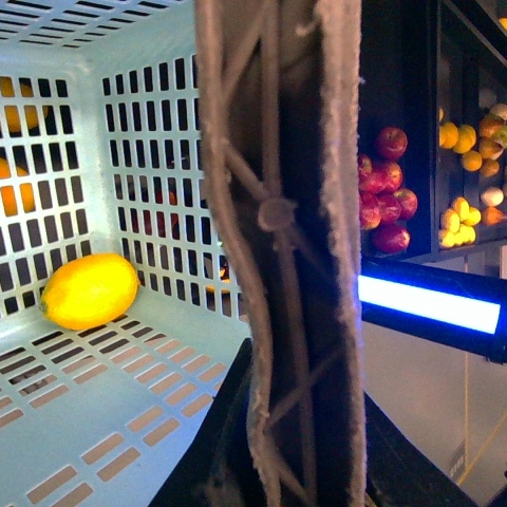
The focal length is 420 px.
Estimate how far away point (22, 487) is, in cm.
21.0
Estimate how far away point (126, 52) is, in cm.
29.6
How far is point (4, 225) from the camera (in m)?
0.301
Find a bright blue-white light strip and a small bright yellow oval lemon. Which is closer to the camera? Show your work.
Bright blue-white light strip: pixel (431, 306), depth: about 28.9 cm
Small bright yellow oval lemon: pixel (91, 290), depth: about 32.6 cm
Depths: 28.9 < 32.6
Answer: bright blue-white light strip
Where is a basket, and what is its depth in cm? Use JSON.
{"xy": [62, 423], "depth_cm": 24.8}
